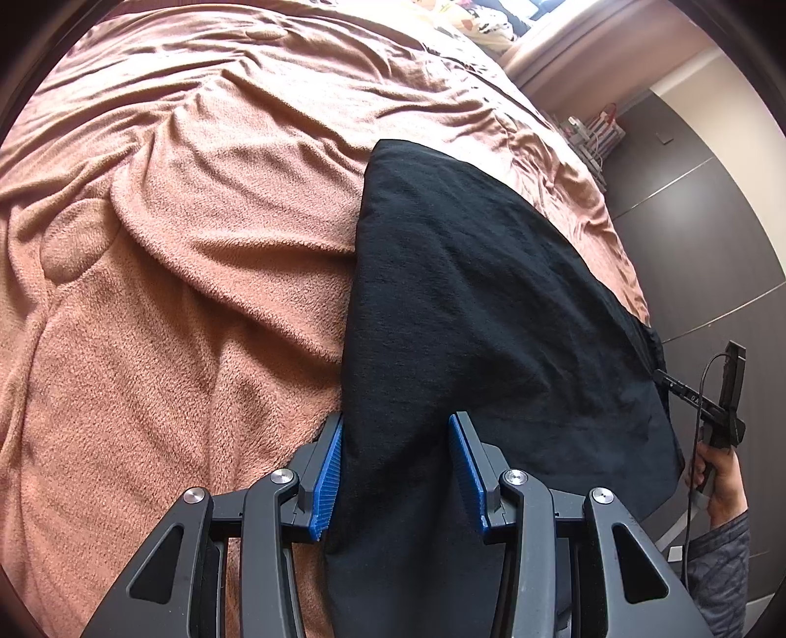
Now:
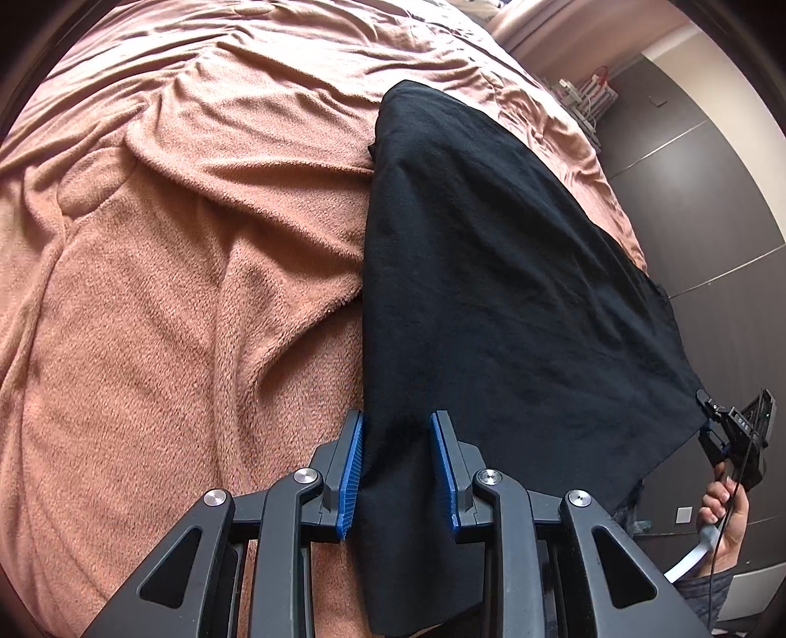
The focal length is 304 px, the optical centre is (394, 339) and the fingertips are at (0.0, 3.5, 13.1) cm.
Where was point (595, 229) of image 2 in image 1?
[596, 287]
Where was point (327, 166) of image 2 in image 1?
[326, 248]
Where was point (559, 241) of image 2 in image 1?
[550, 312]
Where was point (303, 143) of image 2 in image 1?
[303, 210]
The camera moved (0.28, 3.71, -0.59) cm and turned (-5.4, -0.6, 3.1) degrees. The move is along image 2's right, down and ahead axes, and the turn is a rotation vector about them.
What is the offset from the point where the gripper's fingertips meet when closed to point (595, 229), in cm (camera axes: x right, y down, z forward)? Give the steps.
In image 1: (596, 287)
Lens distortion: too large to triangulate
Depth by eye ~ 20.3 cm
Right of the camera ~ 16.9 cm
Down from the camera ~ -9.3 cm
Offset = (right, down, depth) - fingertips = (16.9, -9.3, 20.3) - (0.0, 3.5, 13.1) = (16.9, -12.8, 7.2) cm
Is that point where the fingertips would close? no
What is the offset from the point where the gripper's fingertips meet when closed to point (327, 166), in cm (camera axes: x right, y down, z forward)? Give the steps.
In image 1: (326, 248)
Lens distortion: too large to triangulate
Depth by eye ~ 14.0 cm
Right of the camera ~ -3.6 cm
Down from the camera ~ -9.2 cm
Offset = (right, down, depth) - fingertips = (-3.6, -9.2, 14.0) - (0.0, 3.5, 13.1) = (-3.6, -12.7, 0.9) cm
Is that point where the fingertips would close? no
